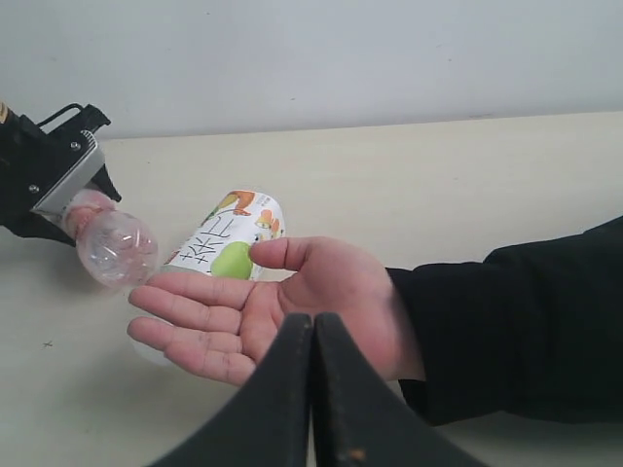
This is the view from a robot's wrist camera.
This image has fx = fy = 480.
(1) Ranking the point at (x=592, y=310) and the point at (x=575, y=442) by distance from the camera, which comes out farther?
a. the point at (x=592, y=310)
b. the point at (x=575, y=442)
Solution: b. the point at (x=575, y=442)
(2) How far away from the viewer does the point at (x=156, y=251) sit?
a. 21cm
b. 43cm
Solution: b. 43cm
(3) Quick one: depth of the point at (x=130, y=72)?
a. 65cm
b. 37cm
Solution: a. 65cm
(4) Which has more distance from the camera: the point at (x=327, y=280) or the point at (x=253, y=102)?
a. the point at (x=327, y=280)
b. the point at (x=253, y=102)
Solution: b. the point at (x=253, y=102)
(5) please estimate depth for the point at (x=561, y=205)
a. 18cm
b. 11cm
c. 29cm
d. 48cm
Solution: d. 48cm
